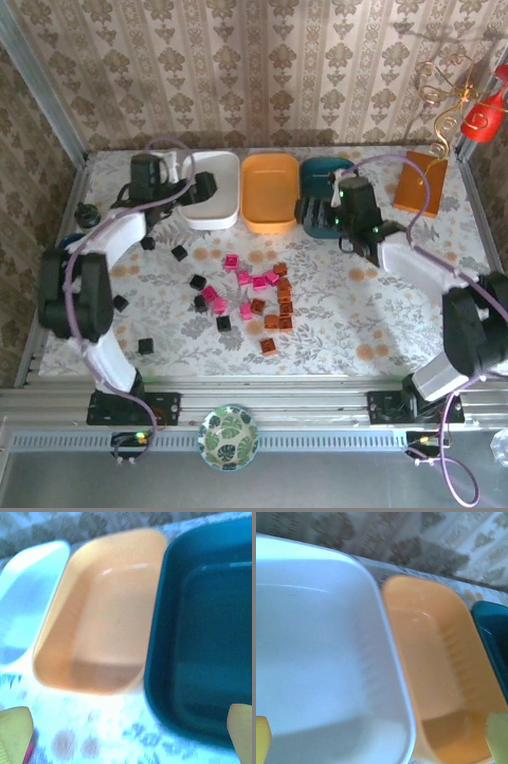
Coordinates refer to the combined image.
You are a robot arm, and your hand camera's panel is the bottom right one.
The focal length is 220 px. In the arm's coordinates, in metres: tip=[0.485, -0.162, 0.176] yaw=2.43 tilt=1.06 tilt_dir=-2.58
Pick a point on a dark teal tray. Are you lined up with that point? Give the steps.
Dark teal tray: at (507, 656)
Where the gripper would land, going straight down: (304, 751)
Offset right in the image ≈ 0.371 m
Offset up in the image ≈ 0.182 m
Image right, in the arm's axes = (cos(yaw), sin(yaw)) = (cos(2.43), sin(2.43)) = (-0.757, 0.653)
Image up, in the arm's axes = (-sin(yaw), cos(yaw)) = (-0.653, -0.757)
Move = offset right × image right + offset up × image up = 0.371 × (-0.757, 0.653) + 0.182 × (-0.653, -0.757) = (-0.400, 0.104) m
New position = tip + move = (0.485, -0.162) + (-0.400, 0.104) = (0.085, -0.058) m
Length of the move = √((-0.400)² + 0.104²) = 0.413 m
Lined up (within 0.02 m)? 0.413 ≥ 0.02, so no
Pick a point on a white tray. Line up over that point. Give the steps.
White tray: at (299, 656)
Where the gripper would land, going straight down: (304, 751)
Offset right in the image ≈ -0.021 m
Offset up in the image ≈ 0.097 m
Image right, in the arm's axes = (cos(yaw), sin(yaw)) = (cos(2.43), sin(2.43)) = (-0.757, 0.653)
Image up, in the arm's axes = (-sin(yaw), cos(yaw)) = (-0.653, -0.757)
Move = offset right × image right + offset up × image up = -0.021 × (-0.757, 0.653) + 0.097 × (-0.653, -0.757) = (-0.047, -0.087) m
New position = tip + move = (0.485, -0.162) + (-0.047, -0.087) = (0.438, -0.249) m
Length of the move = √((-0.047)² + (-0.087)²) = 0.099 m
Lined up before the move (within 0.02 m)? 0.099 ≥ 0.02, so no
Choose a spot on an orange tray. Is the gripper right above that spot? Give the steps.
Orange tray: at (438, 662)
Where the gripper would land, going straight down: (304, 751)
Offset right in the image ≈ 0.192 m
Offset up in the image ≈ 0.137 m
Image right, in the arm's axes = (cos(yaw), sin(yaw)) = (cos(2.43), sin(2.43)) = (-0.757, 0.653)
Image up, in the arm's axes = (-sin(yaw), cos(yaw)) = (-0.653, -0.757)
Move = offset right × image right + offset up × image up = 0.192 × (-0.757, 0.653) + 0.137 × (-0.653, -0.757) = (-0.235, 0.022) m
New position = tip + move = (0.485, -0.162) + (-0.235, 0.022) = (0.250, -0.140) m
Length of the move = √((-0.235)² + 0.022²) = 0.236 m
Lined up (within 0.02 m)? 0.236 ≥ 0.02, so no
